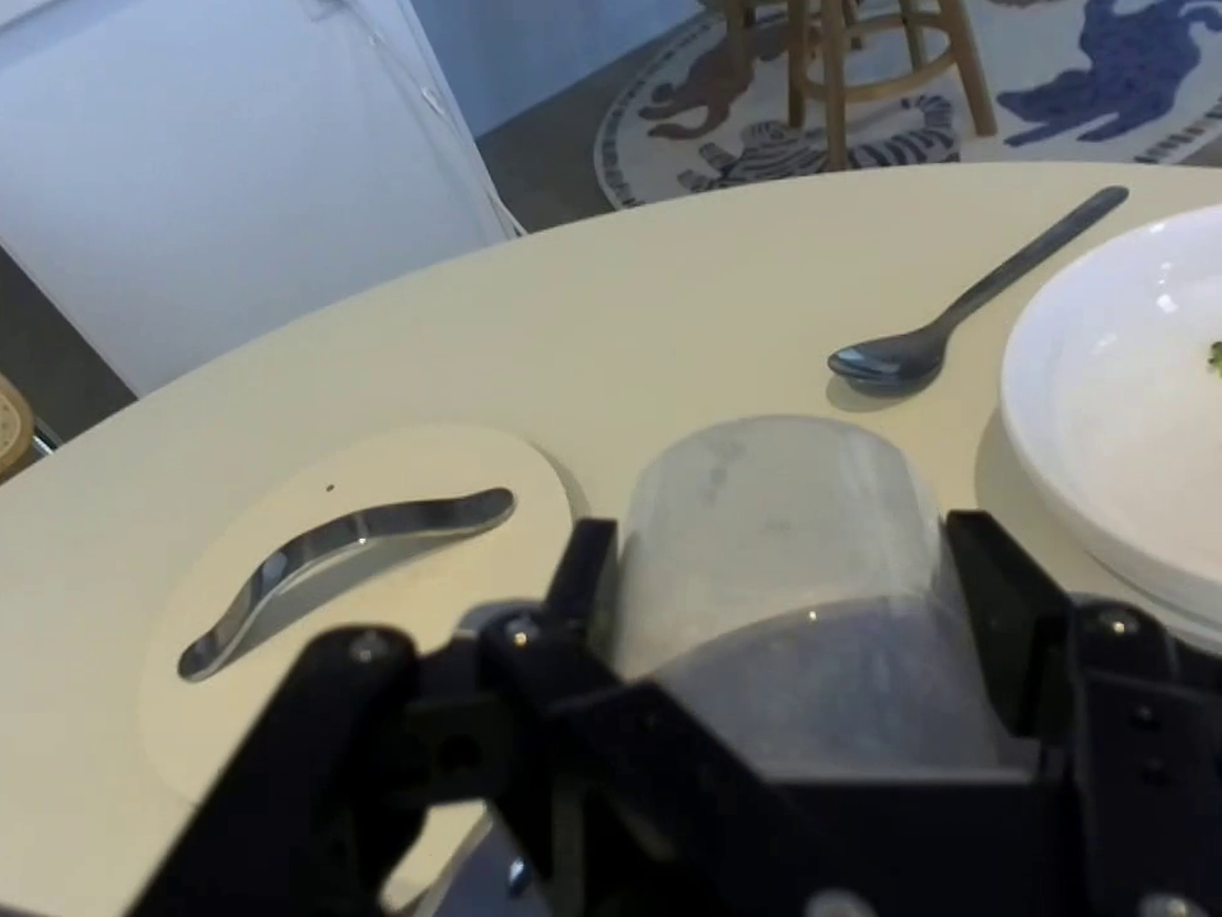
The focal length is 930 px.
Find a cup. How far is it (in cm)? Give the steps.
Pixel: (778, 548)
Edge pixels: (617, 609), (959, 587)
Size in pixels = √((959 - 617)² + (609 - 587)²) = 343 px
True size ≈ 5.5 cm
Distance from the camera = focal length × true size / size in pixels = 930 × 5.5 / 343 = 14.9 cm
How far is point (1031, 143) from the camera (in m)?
1.82
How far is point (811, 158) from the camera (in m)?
2.06
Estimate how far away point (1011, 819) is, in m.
0.09
